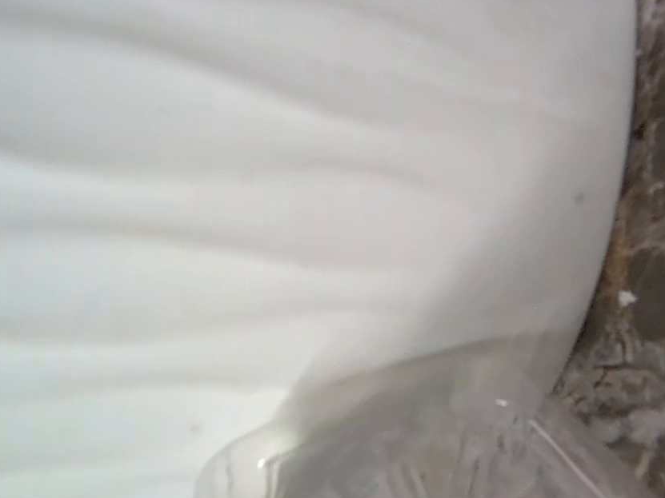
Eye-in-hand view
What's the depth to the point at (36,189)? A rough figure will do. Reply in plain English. Looking through the camera, the point at (36,189) is about 7 centimeters away.
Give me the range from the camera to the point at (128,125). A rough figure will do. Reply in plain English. From the viewpoint of this photo, the point at (128,125) is 7 centimeters away.
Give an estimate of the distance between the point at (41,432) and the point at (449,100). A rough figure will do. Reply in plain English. Taking depth into account, the point at (41,432) and the point at (449,100) are 7 centimeters apart.
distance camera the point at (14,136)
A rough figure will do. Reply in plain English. The image puts the point at (14,136) at a depth of 7 centimeters.
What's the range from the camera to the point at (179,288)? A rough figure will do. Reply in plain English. The image puts the point at (179,288) at a depth of 8 centimeters.
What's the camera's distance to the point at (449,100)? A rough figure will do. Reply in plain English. The depth of the point at (449,100) is 8 centimeters.
